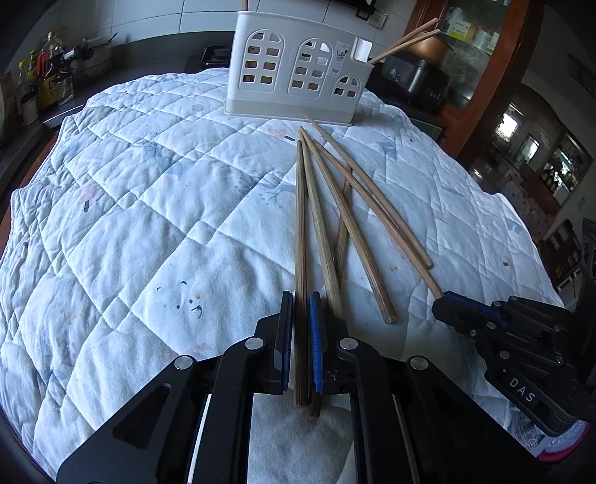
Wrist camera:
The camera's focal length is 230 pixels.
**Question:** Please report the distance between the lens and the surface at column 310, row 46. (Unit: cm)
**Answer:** 20.2 cm.

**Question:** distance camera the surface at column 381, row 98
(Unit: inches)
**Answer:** 26.5 in.

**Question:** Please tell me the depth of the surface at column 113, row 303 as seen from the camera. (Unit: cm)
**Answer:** 9.6 cm.

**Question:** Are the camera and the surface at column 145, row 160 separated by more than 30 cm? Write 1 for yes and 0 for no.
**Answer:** 0

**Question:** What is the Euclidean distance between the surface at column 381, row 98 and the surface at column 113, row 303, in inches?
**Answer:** 35.0 in.

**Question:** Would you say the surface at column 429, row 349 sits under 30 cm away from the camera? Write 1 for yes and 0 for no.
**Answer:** 1

